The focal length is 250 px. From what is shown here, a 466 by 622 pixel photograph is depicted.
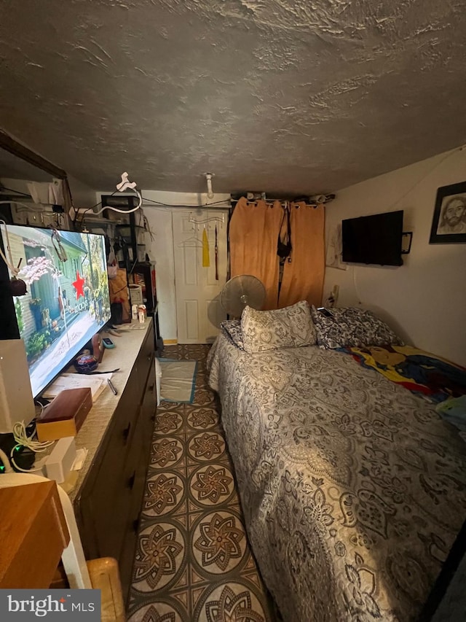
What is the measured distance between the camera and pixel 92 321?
1398 mm

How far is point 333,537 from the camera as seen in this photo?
731 millimetres

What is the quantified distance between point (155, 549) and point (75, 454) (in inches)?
36.9

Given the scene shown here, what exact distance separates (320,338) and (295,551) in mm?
1527

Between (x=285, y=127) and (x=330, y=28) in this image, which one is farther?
(x=285, y=127)

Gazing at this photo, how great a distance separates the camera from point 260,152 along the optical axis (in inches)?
69.0

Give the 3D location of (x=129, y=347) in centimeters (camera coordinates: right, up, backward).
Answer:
(-63, -22, -154)

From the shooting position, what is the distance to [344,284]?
301cm

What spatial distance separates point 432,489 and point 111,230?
2817 mm

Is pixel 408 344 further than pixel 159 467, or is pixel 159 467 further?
pixel 408 344

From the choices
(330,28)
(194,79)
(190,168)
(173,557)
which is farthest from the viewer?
(190,168)

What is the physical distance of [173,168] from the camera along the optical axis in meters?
2.13

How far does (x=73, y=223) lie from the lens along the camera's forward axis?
1.79 meters

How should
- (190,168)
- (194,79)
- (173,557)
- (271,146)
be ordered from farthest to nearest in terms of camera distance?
(190,168) → (271,146) → (173,557) → (194,79)

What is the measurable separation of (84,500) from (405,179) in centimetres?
285

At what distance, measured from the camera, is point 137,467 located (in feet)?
4.23

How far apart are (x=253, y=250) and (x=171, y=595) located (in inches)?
120

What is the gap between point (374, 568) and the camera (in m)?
0.65

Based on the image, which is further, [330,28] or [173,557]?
[173,557]

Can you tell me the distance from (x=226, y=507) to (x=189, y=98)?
81.6 inches

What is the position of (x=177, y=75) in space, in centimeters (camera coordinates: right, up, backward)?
(-21, 89, -95)

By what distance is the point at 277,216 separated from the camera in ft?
10.6

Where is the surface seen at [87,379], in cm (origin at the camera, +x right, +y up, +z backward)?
(-65, -30, -111)
